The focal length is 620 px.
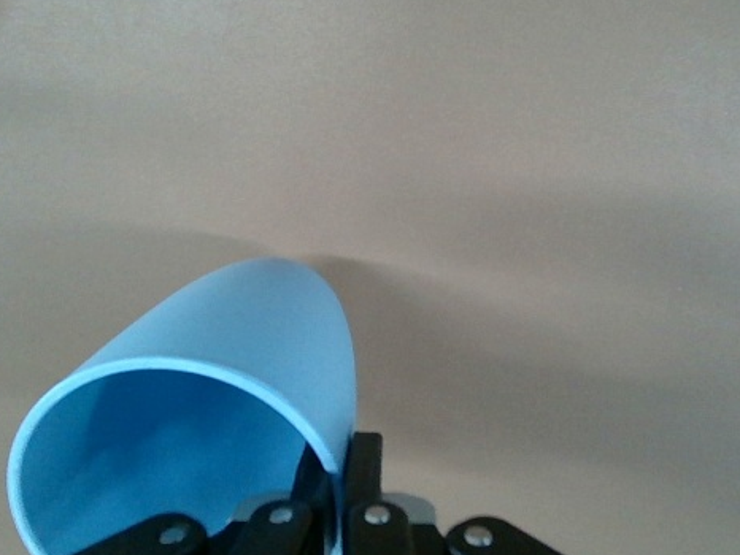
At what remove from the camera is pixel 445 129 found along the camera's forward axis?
250mm

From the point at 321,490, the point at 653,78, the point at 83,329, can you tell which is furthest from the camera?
the point at 83,329

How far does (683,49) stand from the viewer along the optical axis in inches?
9.22

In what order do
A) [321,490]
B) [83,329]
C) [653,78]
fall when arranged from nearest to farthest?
[321,490] < [653,78] < [83,329]

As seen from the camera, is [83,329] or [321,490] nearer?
[321,490]

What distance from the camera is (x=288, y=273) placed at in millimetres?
223

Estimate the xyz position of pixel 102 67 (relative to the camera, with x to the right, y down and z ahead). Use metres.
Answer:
(-0.111, -0.088, 0.254)

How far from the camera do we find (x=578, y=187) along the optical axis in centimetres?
25.2

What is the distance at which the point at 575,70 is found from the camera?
0.240m

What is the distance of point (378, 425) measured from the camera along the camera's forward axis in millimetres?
289

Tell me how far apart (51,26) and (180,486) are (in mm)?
193

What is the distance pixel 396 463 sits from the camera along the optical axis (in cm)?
29.4

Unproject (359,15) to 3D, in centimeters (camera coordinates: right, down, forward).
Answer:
(-0.4, -10.5, 24.0)

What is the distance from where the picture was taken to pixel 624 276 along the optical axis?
26.1 cm

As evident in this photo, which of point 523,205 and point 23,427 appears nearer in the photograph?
point 23,427

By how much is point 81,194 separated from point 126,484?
0.146 m

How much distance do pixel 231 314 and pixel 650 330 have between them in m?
0.192

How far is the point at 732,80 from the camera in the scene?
0.236 m

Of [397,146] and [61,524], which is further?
[397,146]

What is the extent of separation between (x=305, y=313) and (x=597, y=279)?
14.1cm

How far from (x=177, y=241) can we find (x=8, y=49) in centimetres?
10.5

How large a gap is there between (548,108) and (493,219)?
51 millimetres

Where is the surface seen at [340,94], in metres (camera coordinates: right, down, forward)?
(-0.012, -0.075, 0.249)
